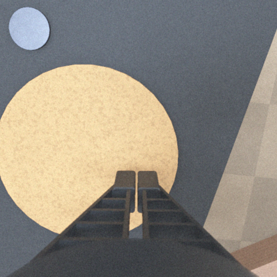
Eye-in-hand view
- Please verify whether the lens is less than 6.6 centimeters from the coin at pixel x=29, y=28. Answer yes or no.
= no
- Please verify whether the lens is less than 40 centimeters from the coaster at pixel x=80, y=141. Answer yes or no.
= yes
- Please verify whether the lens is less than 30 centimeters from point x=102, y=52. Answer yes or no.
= yes
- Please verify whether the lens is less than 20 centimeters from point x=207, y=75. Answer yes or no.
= yes
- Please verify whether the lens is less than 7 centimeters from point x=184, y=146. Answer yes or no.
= no
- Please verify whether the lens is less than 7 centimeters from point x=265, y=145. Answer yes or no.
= no
